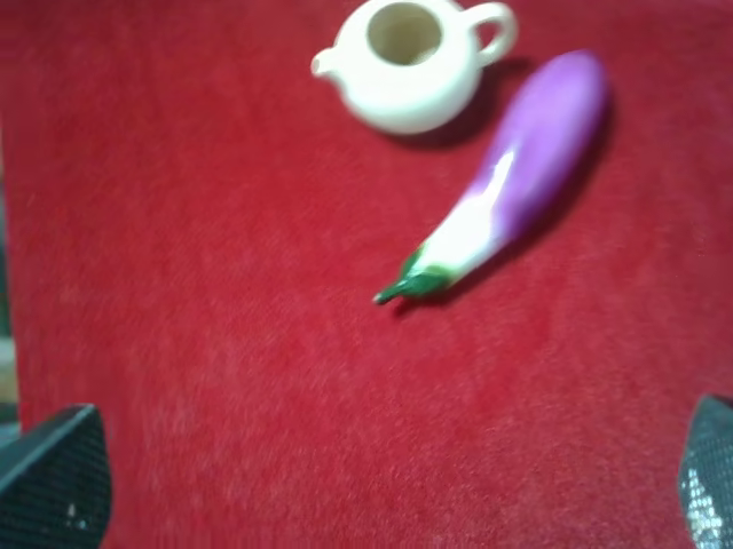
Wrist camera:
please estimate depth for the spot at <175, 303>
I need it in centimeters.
Somewhere near 43 centimeters.
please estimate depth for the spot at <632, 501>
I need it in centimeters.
Somewhere near 37 centimeters.
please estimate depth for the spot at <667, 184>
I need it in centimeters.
Somewhere near 43 centimeters.
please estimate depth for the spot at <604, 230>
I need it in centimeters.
Somewhere near 42 centimeters.
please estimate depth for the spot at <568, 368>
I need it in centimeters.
Somewhere near 39 centimeters.
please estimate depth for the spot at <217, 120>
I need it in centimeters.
Somewhere near 47 centimeters.
